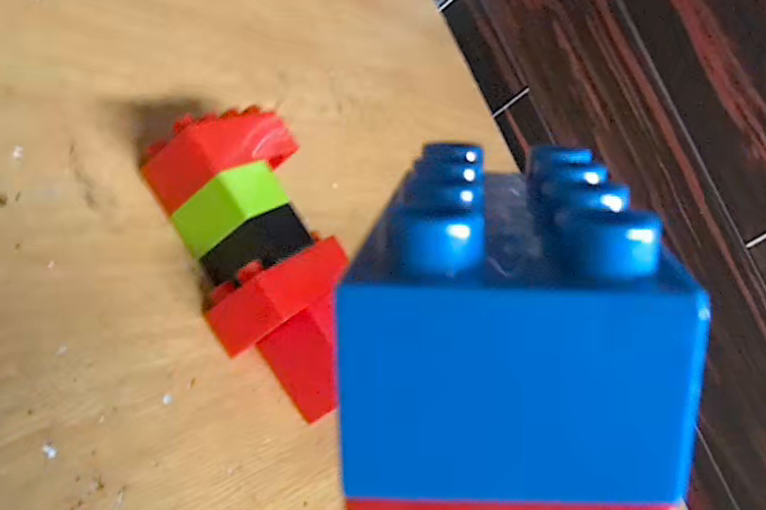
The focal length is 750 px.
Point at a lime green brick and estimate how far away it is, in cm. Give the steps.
Pixel: (241, 190)
Edge pixels: (180, 233), (275, 174)
Size in pixels = √((275 − 180)² + (233 − 174)²) = 112 px
Physical size ≈ 4.4 cm
Depth = focal length × physical size / size in pixels = 750 × 4.4 / 112 = 29.5 cm
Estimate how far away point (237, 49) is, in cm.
39.3
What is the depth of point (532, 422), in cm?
6.9
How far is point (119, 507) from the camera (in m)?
0.229
